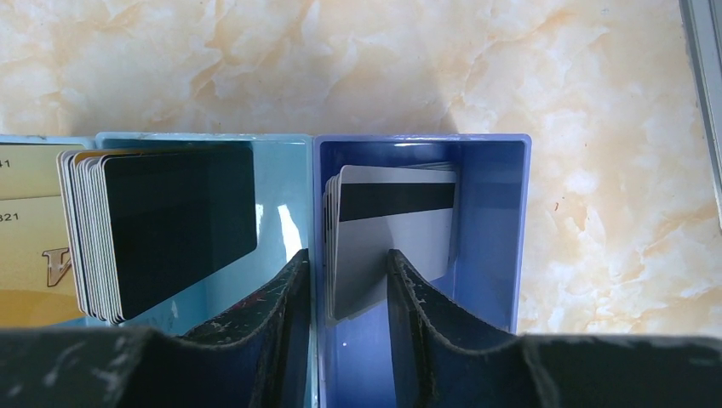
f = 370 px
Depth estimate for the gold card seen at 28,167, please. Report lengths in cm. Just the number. 13.7
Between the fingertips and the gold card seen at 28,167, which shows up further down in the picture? the fingertips
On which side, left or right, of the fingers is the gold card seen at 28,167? left
